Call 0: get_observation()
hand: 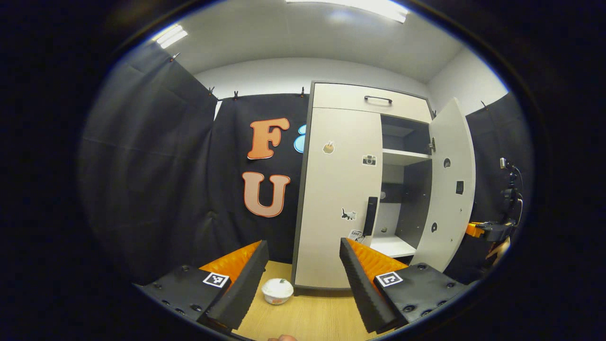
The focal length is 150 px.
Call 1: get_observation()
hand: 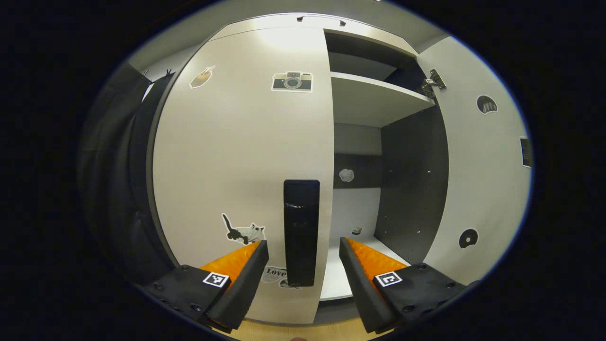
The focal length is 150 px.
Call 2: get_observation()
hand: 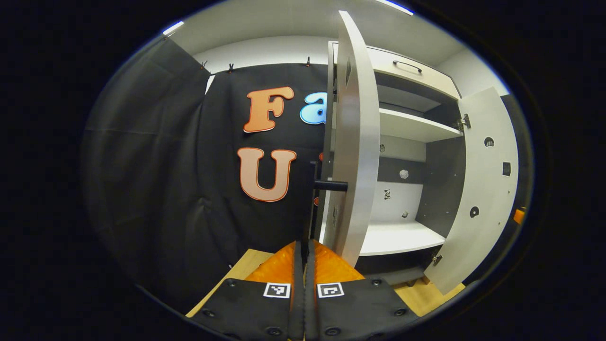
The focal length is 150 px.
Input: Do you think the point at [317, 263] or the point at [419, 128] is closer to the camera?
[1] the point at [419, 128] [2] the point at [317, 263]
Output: 2
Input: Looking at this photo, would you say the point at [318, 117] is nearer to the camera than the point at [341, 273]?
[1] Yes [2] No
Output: 2
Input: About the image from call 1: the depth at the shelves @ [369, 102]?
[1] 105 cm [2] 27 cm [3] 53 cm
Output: 2
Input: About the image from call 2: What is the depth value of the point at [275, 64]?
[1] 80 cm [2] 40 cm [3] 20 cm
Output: 1
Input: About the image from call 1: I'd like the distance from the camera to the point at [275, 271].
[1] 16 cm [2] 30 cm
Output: 1
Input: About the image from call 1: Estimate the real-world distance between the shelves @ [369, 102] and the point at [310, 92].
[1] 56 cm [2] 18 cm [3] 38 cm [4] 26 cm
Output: 2
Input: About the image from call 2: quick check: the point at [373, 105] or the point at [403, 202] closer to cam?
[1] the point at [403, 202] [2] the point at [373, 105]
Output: 2
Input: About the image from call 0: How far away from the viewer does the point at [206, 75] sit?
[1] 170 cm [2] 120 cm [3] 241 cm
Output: 1
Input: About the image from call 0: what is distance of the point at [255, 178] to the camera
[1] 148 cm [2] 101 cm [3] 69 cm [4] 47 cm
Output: 2
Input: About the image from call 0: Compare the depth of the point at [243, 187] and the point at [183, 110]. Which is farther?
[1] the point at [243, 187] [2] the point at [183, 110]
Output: 1
